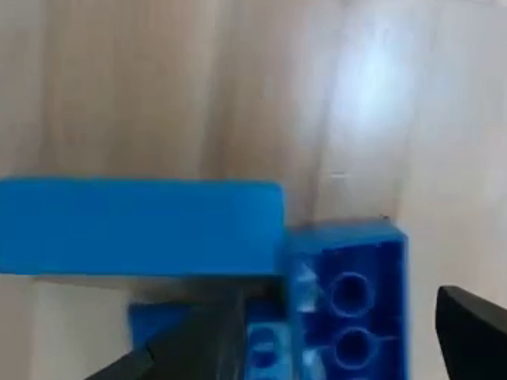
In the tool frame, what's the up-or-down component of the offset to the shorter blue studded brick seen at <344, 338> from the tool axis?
down: 0.7 inches
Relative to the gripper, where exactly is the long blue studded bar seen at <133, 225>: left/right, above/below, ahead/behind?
left: 2.1 inches, up: 0.5 inches, forward: 0.7 inches
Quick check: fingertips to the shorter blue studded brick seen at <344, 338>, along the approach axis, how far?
0.6 inches
